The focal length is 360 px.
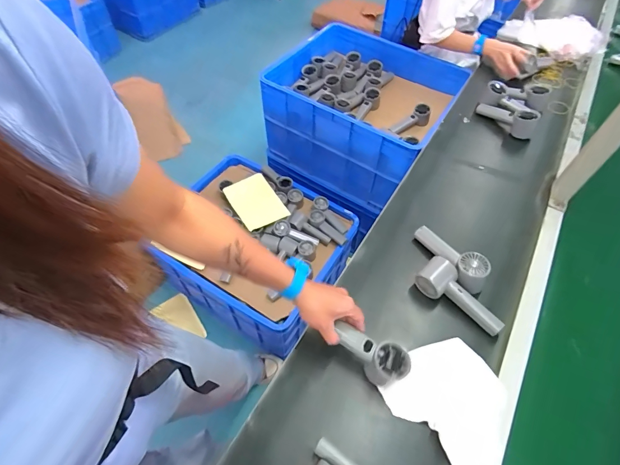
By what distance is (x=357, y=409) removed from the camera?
568 mm

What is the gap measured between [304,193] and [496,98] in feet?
2.220

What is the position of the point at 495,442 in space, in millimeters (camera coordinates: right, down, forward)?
(262, 295, 511)

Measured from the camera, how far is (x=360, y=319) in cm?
54.1

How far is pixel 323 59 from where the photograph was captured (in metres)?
1.323

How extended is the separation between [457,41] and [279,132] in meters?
0.681

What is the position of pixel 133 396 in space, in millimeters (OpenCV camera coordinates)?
(-189, 175, 395)

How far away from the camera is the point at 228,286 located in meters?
1.125

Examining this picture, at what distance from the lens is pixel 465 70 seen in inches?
48.86

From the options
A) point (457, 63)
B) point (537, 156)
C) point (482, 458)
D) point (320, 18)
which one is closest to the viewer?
point (482, 458)

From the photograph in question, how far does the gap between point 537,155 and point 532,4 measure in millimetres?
716

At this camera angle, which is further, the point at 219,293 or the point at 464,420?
the point at 219,293

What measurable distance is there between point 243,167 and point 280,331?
26.73 inches

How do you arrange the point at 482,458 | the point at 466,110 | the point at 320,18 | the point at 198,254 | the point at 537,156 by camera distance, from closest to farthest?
1. the point at 198,254
2. the point at 482,458
3. the point at 537,156
4. the point at 466,110
5. the point at 320,18

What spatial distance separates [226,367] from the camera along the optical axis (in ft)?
2.474

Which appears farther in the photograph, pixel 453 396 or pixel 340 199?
pixel 340 199

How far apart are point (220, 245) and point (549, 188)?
78.0 cm

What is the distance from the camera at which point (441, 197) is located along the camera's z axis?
855 mm

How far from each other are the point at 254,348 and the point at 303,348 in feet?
2.522

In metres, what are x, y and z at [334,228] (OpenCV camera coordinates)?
(0.086, -0.016, 1.226)

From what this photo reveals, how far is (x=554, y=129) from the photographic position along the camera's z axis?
0.910 meters

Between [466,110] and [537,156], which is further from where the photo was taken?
[466,110]

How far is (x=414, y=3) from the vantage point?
154.9 cm
